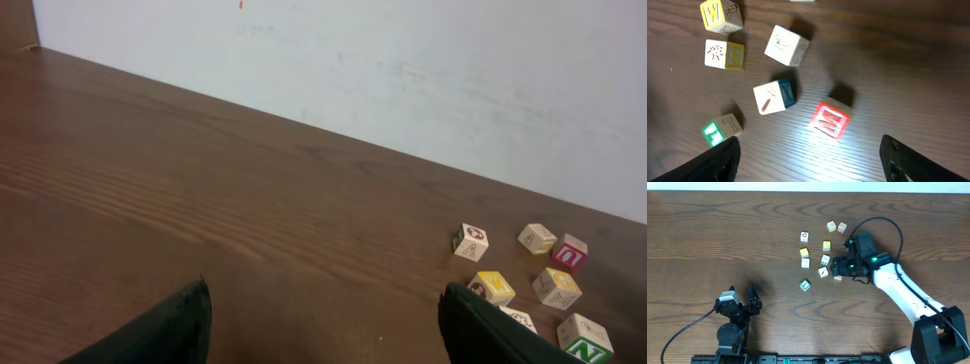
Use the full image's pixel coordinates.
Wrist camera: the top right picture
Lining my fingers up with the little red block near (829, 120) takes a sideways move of 2.0 centimeters right.
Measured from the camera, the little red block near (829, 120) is 14.8 centimeters away.
